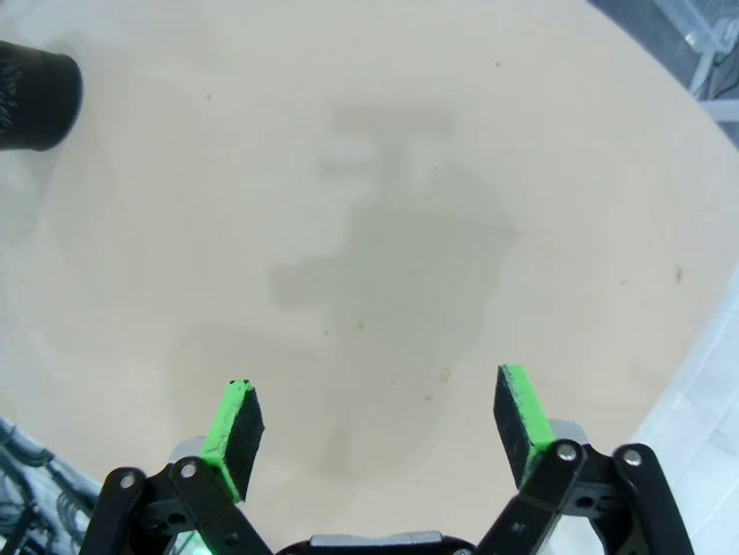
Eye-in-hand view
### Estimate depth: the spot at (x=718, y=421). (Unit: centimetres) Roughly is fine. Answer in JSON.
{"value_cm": 37}

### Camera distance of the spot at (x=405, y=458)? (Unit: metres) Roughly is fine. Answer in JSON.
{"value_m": 0.33}

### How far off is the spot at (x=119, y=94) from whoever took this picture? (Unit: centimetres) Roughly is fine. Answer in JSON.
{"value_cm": 25}

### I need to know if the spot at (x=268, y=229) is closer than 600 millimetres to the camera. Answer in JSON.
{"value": true}

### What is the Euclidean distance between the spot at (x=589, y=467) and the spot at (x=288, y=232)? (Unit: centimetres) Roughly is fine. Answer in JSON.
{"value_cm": 24}

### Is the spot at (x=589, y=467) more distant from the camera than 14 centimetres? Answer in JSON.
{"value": false}

